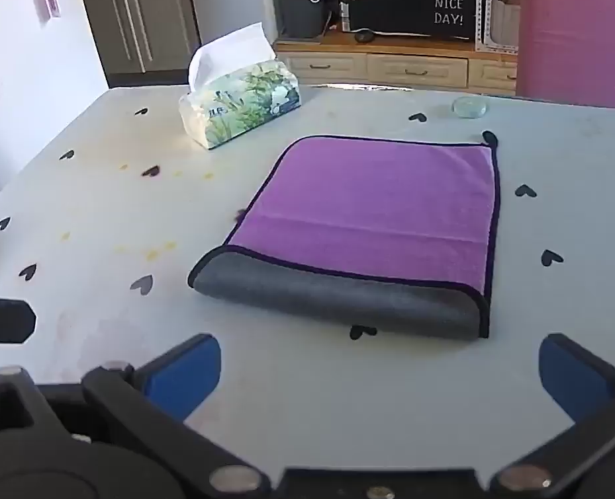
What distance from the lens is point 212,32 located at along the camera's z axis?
2438mm

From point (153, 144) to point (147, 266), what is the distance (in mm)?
289

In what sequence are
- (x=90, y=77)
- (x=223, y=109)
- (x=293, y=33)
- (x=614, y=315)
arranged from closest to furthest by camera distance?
1. (x=614, y=315)
2. (x=223, y=109)
3. (x=90, y=77)
4. (x=293, y=33)

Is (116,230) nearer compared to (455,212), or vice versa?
(455,212)

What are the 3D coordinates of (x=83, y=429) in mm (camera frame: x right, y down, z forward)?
(-45, 35, 85)

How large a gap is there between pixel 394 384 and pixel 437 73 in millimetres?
2066

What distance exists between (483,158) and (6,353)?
2.119 ft

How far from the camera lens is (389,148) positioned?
25.82 inches

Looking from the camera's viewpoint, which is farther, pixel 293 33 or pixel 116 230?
pixel 293 33

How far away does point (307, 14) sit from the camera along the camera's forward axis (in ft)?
7.428

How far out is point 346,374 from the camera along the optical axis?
423mm

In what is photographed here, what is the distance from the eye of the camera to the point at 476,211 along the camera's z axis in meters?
0.540

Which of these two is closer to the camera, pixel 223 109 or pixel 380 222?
pixel 380 222

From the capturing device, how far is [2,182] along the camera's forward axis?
1165 millimetres

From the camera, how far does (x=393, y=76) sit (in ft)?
7.409

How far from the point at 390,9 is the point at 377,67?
0.972ft

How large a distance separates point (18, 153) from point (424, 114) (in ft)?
3.652

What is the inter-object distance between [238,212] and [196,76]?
0.245 m

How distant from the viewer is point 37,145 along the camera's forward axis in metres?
1.260

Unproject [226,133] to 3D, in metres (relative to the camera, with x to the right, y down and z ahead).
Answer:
(-0.125, -0.170, 0.717)

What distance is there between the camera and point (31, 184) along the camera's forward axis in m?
0.745

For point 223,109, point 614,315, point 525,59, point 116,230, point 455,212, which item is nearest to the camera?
point 614,315

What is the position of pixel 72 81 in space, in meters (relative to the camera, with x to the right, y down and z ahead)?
(-0.738, -0.491, 1.326)
